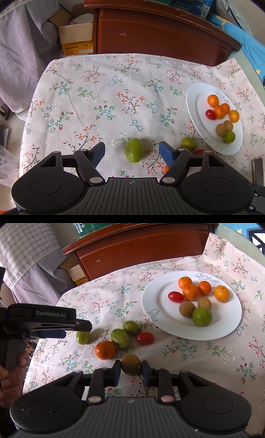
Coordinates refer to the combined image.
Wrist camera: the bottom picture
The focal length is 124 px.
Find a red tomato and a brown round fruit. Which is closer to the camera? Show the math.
Red tomato: at (145, 338), depth ≈ 18.4 cm
Brown round fruit: at (131, 365), depth ≈ 13.3 cm
Comparison: 13.3 < 18.4
Closer: brown round fruit
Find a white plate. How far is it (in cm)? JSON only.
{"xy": [154, 302], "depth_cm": 22.8}
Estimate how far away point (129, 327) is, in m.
0.20
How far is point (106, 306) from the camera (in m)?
0.28
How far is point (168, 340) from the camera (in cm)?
18.0
